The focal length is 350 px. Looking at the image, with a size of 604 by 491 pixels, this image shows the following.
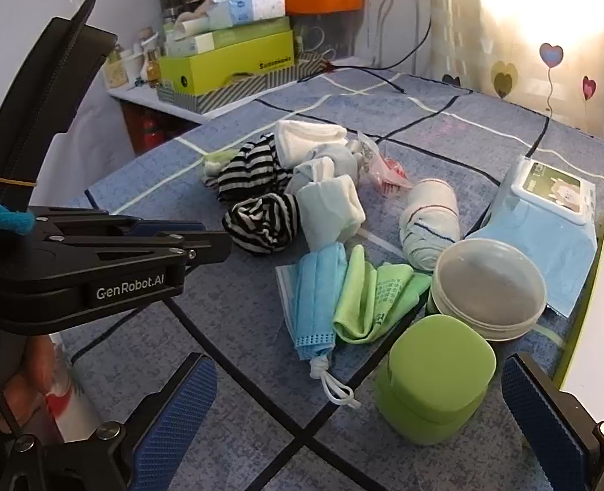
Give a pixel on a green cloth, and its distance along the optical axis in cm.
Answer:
[378, 293], 22.3 cm

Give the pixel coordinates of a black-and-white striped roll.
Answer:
(263, 222)

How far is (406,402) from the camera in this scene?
0.14 m

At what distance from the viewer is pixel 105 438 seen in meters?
0.06

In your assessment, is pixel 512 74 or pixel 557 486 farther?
pixel 512 74

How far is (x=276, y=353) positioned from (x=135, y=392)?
10.4 cm

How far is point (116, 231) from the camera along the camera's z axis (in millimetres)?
178

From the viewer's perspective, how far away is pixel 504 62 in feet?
1.68

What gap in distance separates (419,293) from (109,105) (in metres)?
1.19

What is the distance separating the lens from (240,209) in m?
0.29

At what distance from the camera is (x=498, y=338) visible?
0.15 m

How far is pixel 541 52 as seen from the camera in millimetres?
433

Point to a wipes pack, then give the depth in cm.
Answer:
[545, 205], 19.6 cm

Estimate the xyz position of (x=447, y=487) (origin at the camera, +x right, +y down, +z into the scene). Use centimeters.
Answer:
(7.3, 13.1, 14.1)

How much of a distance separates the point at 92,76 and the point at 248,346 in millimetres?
186

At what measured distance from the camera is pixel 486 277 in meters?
0.18

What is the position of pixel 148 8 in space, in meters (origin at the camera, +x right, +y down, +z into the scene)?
(-0.553, -0.785, 0.889)

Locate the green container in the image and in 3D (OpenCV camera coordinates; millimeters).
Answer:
[435,378], at (57, 59, 137)

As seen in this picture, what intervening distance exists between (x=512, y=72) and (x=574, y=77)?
123 millimetres

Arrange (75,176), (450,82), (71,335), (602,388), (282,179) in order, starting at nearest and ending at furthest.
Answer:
1. (602,388)
2. (71,335)
3. (282,179)
4. (450,82)
5. (75,176)

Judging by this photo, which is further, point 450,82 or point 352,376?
point 450,82

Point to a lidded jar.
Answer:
(488, 290)
